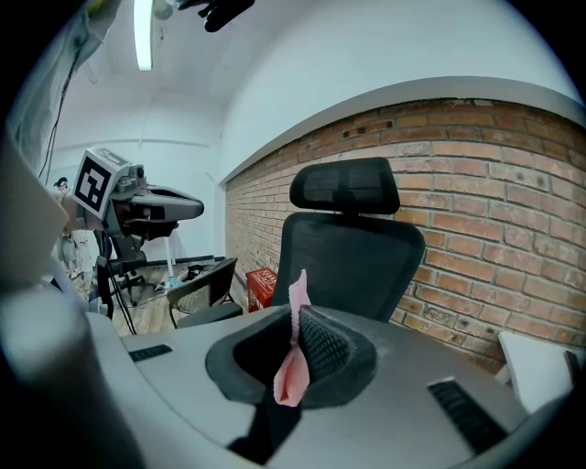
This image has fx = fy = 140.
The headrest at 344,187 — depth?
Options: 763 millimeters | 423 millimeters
423 millimeters
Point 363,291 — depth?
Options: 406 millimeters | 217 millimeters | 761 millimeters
406 millimeters
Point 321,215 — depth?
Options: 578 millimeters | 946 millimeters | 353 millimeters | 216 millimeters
578 millimeters
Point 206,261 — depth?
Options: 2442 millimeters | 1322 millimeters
2442 millimeters
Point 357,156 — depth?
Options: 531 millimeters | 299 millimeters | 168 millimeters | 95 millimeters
531 millimeters
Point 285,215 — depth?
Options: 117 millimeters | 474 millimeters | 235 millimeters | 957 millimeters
957 millimeters
